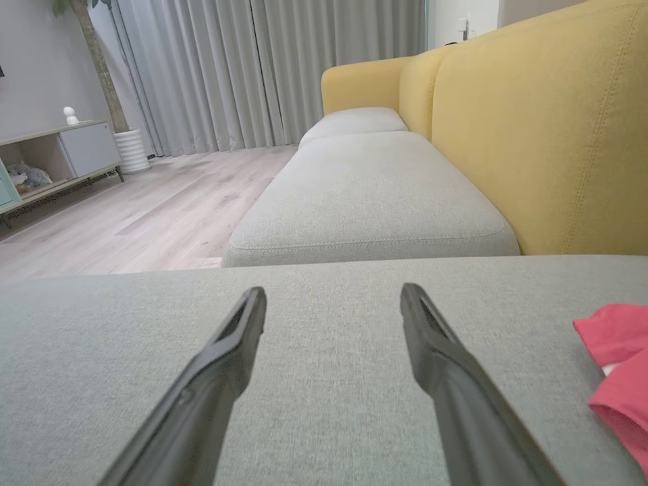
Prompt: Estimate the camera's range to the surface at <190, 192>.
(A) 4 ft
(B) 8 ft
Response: (B)

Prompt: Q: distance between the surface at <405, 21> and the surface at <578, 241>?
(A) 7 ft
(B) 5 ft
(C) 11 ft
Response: (C)

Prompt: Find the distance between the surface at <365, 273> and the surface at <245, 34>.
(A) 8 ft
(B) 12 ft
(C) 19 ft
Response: (B)

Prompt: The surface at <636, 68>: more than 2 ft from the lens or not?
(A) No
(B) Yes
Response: (A)

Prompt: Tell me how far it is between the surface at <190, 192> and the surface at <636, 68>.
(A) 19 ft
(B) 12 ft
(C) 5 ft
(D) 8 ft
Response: (D)

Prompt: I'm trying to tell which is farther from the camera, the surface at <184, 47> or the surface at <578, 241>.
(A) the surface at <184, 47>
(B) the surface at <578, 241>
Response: (A)

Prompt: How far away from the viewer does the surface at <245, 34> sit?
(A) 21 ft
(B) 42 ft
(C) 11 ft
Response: (C)

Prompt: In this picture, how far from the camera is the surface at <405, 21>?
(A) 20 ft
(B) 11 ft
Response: (B)

